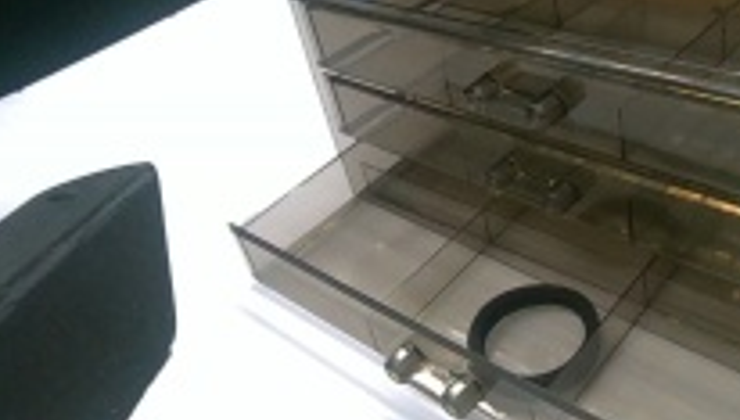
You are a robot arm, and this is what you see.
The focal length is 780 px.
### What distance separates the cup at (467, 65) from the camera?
I can't see the cup here.

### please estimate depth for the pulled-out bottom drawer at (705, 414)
approximately 23.3 centimetres

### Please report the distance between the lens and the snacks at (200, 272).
No snacks in view, so I can't say.

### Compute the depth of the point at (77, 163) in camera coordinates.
approximately 45.5 centimetres

